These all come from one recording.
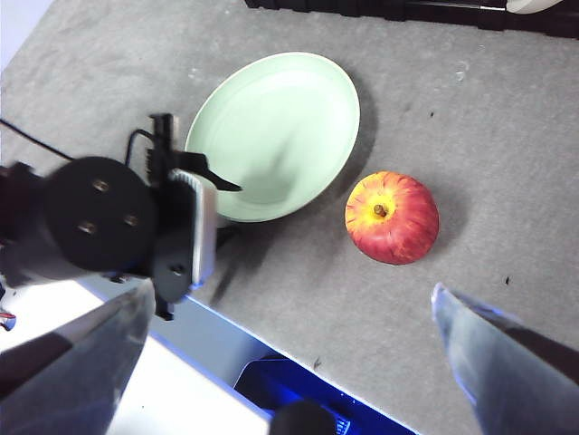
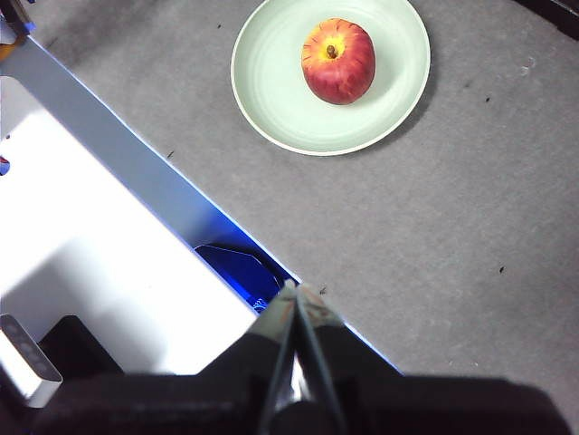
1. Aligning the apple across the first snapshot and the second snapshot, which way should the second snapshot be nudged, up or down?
down
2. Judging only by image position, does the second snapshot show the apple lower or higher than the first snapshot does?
higher
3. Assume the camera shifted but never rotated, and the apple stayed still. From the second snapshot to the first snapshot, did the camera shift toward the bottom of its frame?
no
